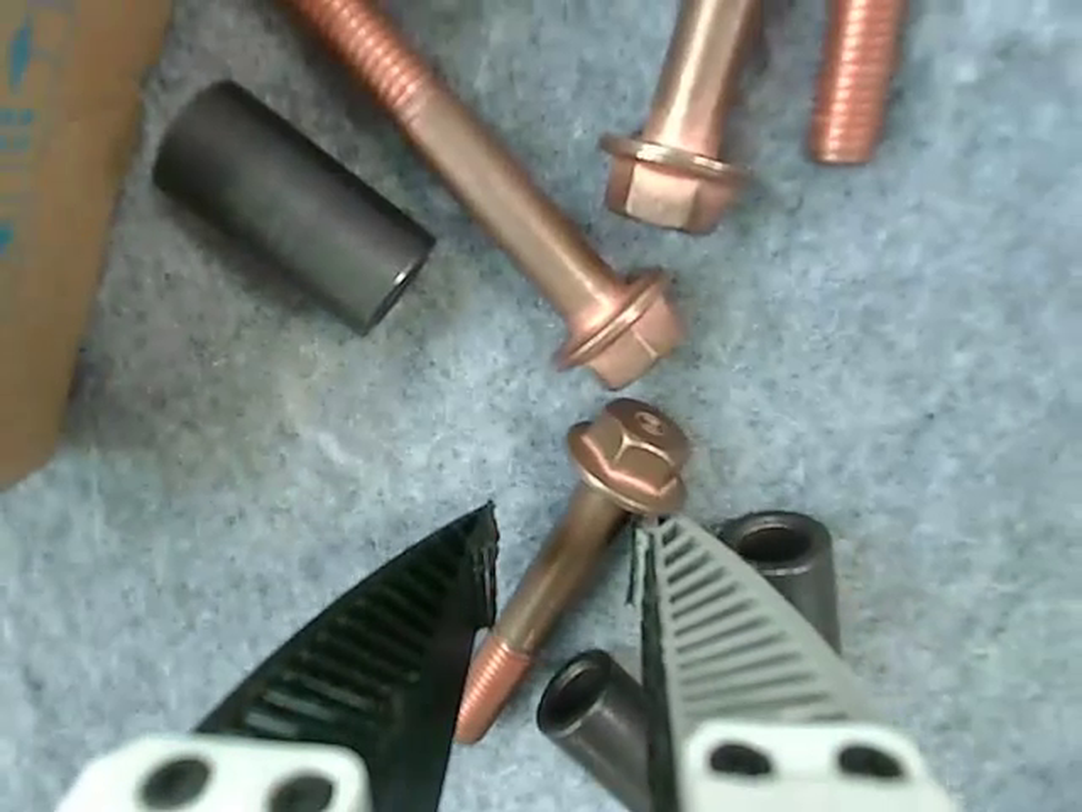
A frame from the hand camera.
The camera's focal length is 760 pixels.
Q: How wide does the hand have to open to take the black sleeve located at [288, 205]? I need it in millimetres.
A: Probably around 15 mm.
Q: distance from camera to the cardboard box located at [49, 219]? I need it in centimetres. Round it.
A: The camera is 10 cm from the cardboard box located at [49, 219].
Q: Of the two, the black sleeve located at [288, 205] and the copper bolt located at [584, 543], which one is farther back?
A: It's the copper bolt.
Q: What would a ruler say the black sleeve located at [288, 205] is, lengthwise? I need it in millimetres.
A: That's around 35 mm.
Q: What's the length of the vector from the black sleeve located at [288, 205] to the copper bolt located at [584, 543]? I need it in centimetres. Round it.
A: roughly 7 cm
